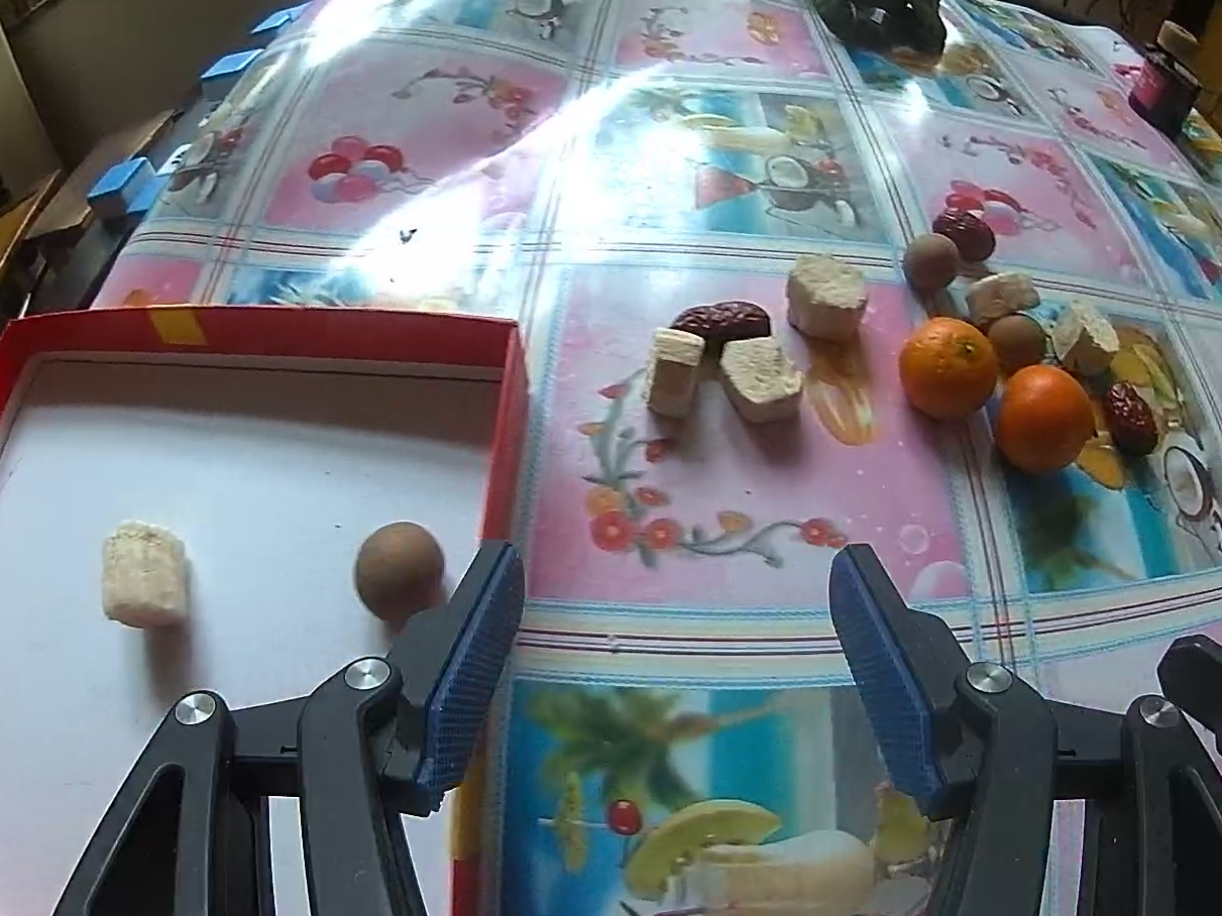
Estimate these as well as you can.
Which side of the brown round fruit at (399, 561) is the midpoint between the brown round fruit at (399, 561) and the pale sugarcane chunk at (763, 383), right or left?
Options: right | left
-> right
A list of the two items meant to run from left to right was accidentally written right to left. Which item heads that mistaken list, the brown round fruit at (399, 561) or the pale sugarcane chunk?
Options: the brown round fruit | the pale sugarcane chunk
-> the pale sugarcane chunk
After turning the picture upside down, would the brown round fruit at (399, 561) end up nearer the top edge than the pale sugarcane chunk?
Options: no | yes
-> yes
